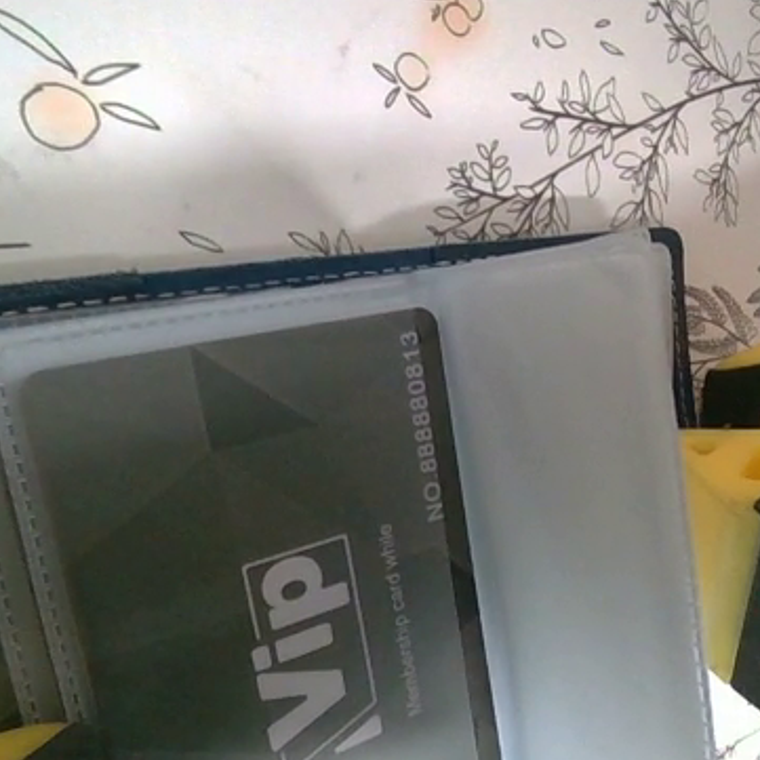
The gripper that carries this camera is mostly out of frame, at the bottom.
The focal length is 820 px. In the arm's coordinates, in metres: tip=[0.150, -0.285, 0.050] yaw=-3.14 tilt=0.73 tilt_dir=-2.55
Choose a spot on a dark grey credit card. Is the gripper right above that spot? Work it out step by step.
Dark grey credit card: at (264, 586)
Where the gripper would land: (354, 691)
Error right in the picture ≈ -0.013 m
Error up in the picture ≈ 0.017 m
Picture right, in the arm's axes = (cos(yaw), sin(yaw)) = (cos(-3.14), sin(-3.14)) = (-1.000, -0.002)
Picture up, in the arm's axes = (-sin(yaw), cos(yaw)) = (0.002, -1.000)
Move = error right × picture right + error up × picture up = -0.013 × (-1.000, -0.002) + 0.017 × (0.002, -1.000) = (0.013, -0.017) m
Goal = tip + move = (0.150, -0.285) + (0.013, -0.017) = (0.163, -0.302) m
Distance to move = √(0.013² + (-0.017)²) = 0.021 m
Lined up (within 0.02 m)? 0.021 ≥ 0.02, so no
